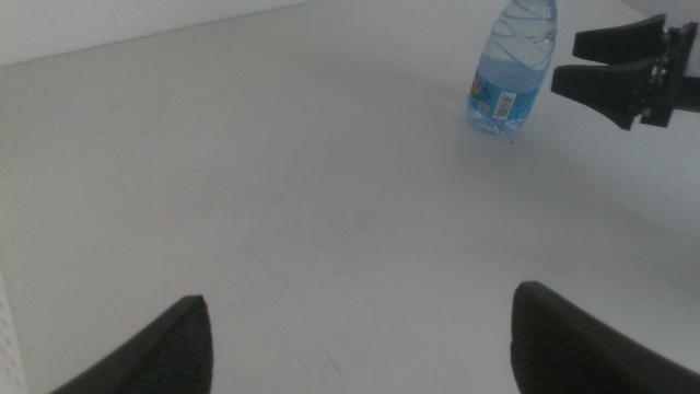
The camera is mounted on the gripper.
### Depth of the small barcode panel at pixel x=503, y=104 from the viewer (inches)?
~19.0 in.

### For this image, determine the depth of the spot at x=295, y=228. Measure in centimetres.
~42.8 cm.

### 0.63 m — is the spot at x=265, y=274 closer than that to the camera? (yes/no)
Yes.

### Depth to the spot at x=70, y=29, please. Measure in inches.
~22.2 in.

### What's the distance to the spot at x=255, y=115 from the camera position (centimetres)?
~52.5 cm.

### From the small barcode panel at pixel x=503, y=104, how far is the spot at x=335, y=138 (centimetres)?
~16.9 cm.

